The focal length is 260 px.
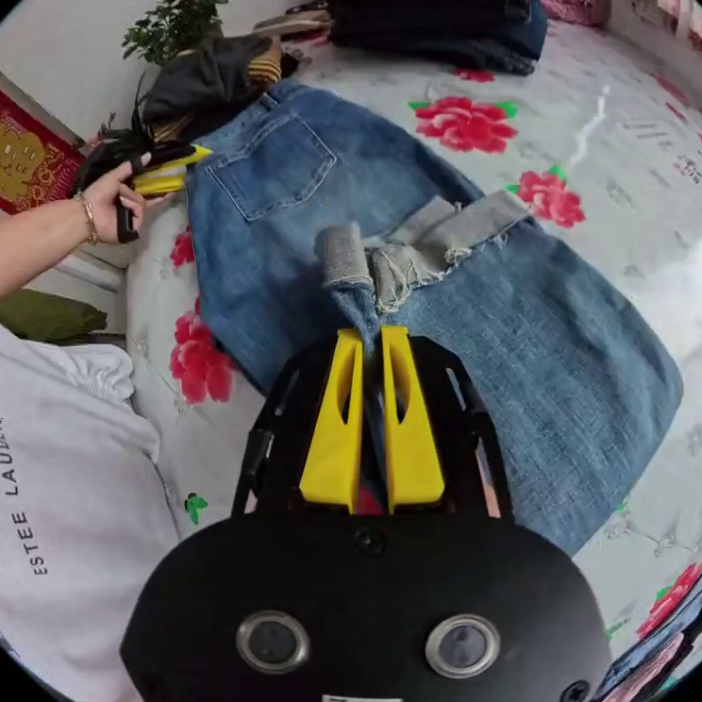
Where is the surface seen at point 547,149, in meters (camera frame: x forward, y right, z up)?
(0.202, 0.230, 0.234)

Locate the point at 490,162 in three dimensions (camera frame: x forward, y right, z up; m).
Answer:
(0.217, 0.149, 0.201)

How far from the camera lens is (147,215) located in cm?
36.2

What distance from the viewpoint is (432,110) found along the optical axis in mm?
258

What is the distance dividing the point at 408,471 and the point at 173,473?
28.6cm

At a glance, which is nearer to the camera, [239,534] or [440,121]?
[239,534]

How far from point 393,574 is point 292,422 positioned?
0.053 m

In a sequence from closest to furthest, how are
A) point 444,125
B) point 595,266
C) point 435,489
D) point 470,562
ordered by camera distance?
point 470,562 → point 435,489 → point 595,266 → point 444,125

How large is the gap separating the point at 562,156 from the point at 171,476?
574 mm

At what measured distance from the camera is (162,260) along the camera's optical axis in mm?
310

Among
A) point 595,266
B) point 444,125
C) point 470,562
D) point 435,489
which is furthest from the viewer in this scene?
point 444,125

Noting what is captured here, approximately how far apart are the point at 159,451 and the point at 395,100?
56.0 cm

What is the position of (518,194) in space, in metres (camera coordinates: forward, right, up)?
(0.202, 0.164, 0.152)

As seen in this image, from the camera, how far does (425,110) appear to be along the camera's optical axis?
10.28 inches

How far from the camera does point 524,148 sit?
211 millimetres

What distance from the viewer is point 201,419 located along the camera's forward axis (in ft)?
0.773

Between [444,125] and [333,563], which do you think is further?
[444,125]

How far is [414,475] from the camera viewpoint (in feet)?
0.211

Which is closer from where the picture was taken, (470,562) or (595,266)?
(470,562)

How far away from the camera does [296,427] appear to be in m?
0.079

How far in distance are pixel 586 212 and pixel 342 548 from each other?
1.055 ft

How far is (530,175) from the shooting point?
20.2 centimetres

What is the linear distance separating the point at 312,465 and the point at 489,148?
1.129 ft
